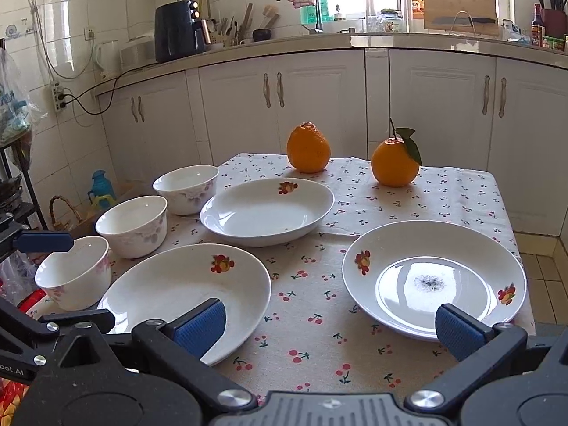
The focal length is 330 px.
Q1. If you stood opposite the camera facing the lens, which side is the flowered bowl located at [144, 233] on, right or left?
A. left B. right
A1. B

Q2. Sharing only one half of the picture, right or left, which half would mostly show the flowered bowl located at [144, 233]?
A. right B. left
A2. B

